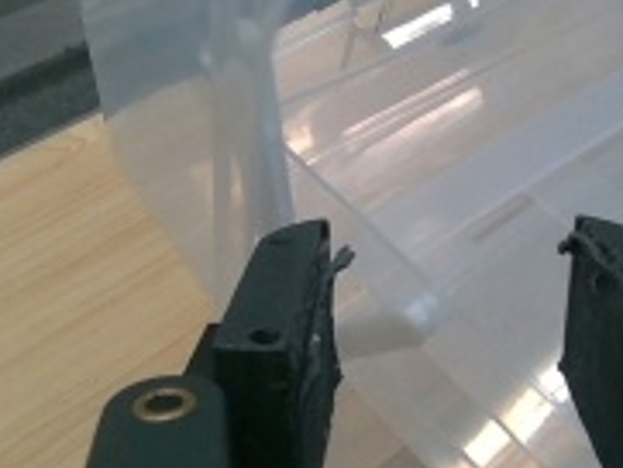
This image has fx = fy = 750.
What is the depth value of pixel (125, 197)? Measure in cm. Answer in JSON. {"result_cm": 43.4}
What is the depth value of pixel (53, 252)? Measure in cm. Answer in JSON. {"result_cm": 41.0}
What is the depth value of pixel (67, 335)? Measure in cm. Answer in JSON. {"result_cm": 37.6}
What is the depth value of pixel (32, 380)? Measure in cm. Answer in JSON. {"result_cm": 35.9}
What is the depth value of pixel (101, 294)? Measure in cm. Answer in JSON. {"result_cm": 39.0}
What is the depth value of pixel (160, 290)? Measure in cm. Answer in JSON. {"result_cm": 39.0}
